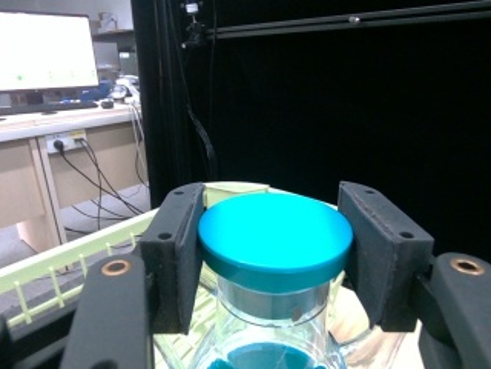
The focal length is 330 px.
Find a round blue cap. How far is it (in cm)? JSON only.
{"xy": [275, 236], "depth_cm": 8.2}
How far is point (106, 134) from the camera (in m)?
1.582
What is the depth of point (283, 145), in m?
1.164
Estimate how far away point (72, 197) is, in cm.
155.0
